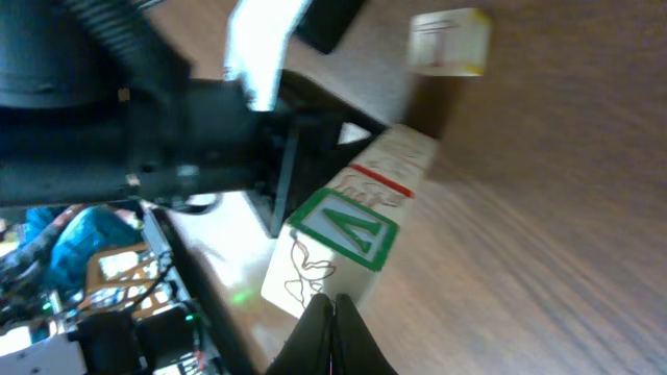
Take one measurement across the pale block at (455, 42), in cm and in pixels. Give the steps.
Real size: about 4.4 cm
Opposite edges: (410, 42), (488, 42)
Size in the image = 488 - 410 = 78 px
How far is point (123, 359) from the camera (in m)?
0.355
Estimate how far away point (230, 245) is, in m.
0.409
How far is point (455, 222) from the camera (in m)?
0.216
